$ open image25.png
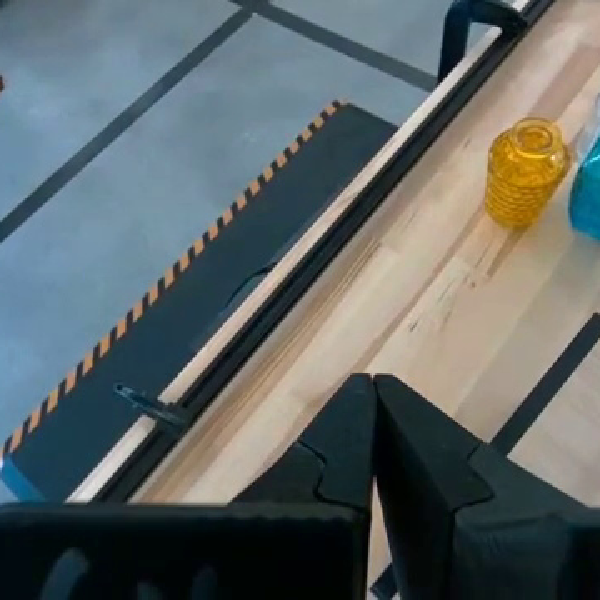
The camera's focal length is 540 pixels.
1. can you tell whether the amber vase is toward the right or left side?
Right
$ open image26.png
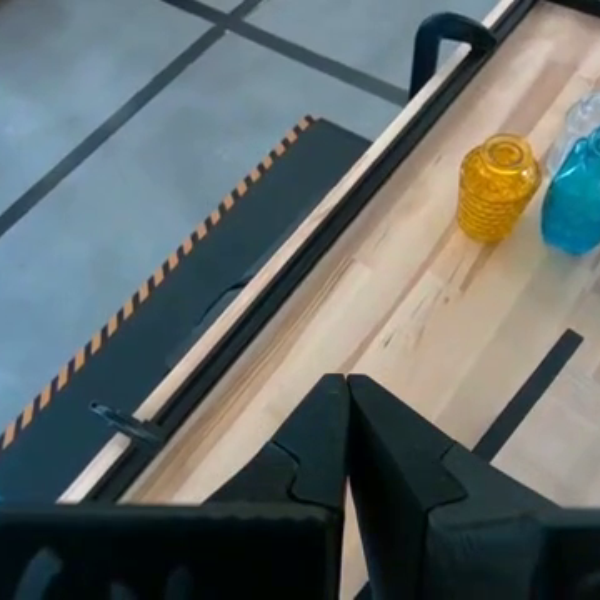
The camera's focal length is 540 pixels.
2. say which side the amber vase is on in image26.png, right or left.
Right
